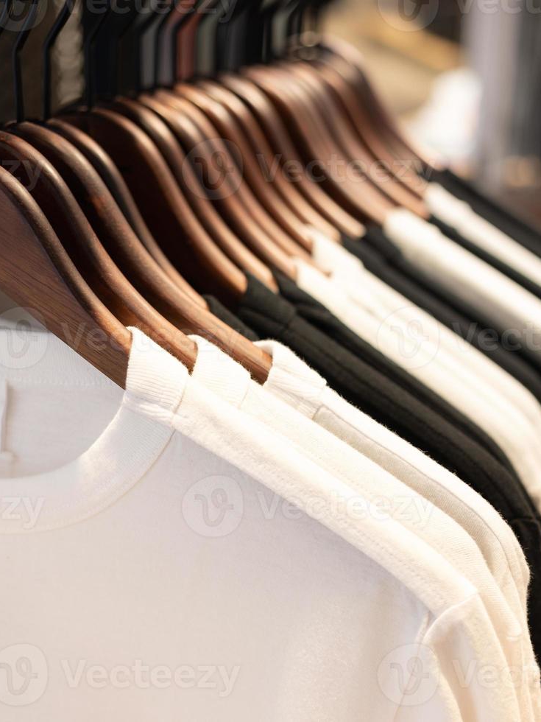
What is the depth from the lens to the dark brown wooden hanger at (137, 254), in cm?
62.1
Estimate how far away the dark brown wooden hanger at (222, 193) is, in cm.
77.9
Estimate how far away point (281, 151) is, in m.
0.877
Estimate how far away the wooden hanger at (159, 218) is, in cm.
70.8
